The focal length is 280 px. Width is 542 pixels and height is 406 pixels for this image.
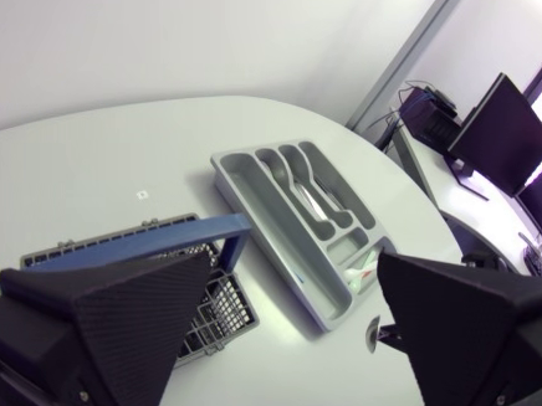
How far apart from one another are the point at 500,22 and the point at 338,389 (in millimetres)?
2126

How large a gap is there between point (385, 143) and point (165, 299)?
5.085ft

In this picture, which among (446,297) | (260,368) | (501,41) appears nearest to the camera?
(446,297)

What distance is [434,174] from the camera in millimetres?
1058

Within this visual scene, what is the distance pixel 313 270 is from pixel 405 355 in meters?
0.253

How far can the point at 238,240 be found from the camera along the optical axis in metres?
0.243

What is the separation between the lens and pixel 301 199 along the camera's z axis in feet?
1.860

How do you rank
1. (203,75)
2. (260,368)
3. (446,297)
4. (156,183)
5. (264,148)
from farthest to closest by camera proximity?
(203,75), (264,148), (156,183), (260,368), (446,297)

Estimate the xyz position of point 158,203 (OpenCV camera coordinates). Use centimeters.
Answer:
(-19.0, 0.2, 45.0)

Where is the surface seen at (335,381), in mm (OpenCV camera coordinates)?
(92, 278, 364)

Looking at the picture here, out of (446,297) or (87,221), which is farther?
(87,221)

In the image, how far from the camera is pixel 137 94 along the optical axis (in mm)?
581

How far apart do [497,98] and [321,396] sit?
1238 millimetres

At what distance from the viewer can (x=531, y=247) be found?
1134 millimetres

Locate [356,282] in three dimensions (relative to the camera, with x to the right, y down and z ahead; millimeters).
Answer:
(159, 153, 504)

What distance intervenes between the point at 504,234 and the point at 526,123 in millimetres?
571

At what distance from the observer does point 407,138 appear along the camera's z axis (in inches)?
47.20

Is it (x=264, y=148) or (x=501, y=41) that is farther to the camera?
(x=501, y=41)

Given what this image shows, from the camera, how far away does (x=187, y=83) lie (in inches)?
25.71

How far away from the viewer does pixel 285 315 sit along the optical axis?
0.415 metres

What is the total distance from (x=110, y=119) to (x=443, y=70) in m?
1.806

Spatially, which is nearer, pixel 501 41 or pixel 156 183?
pixel 156 183

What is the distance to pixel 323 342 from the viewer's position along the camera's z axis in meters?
0.406
